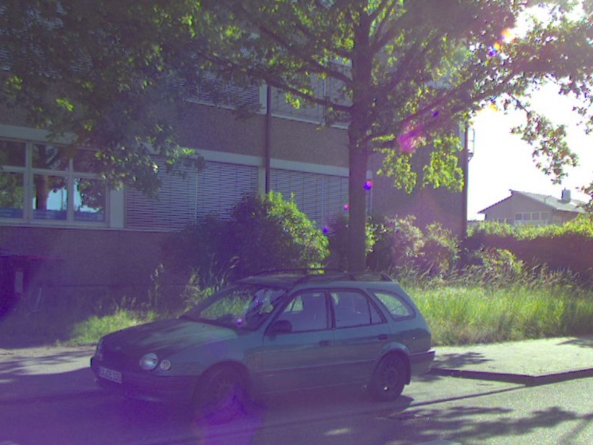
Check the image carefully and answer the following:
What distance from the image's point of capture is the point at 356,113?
16247mm

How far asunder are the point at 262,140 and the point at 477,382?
1587 centimetres

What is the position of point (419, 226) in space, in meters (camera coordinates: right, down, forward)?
(3.96, 0.15, 25.66)

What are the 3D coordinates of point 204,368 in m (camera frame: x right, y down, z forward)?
(-0.89, 1.35, 7.51)

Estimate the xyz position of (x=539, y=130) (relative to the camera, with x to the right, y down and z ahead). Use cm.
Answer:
(575, -209, 1911)

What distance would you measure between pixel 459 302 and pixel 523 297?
1740 millimetres

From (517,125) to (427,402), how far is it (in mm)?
11540

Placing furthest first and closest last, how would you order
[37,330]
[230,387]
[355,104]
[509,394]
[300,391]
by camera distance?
[355,104]
[37,330]
[509,394]
[300,391]
[230,387]

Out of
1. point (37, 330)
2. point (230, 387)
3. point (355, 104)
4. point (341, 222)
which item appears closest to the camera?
point (230, 387)

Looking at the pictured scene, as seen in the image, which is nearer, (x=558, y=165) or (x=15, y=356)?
(x=15, y=356)

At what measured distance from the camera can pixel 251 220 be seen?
18.1 meters

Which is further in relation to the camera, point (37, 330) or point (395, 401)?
point (37, 330)

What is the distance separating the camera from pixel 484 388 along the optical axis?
10187 millimetres

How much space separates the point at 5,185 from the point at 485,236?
18.1 metres

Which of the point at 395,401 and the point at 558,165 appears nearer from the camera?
the point at 395,401

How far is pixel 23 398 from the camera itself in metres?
8.15

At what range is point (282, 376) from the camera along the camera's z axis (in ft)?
26.7

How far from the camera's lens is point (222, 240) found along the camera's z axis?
18.4m

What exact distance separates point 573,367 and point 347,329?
182 inches

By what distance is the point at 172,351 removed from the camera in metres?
7.43

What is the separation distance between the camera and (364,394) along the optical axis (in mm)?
9397

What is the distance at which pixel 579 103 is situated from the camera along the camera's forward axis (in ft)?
55.2

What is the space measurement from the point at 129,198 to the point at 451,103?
9.73 metres
